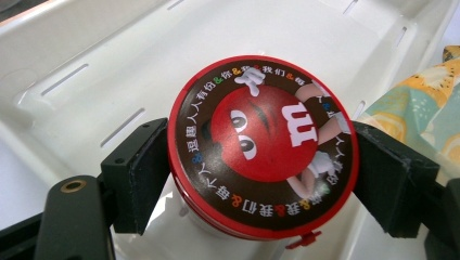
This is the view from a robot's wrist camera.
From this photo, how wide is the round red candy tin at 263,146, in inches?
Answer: 2.4 in
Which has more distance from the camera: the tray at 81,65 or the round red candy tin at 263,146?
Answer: The tray
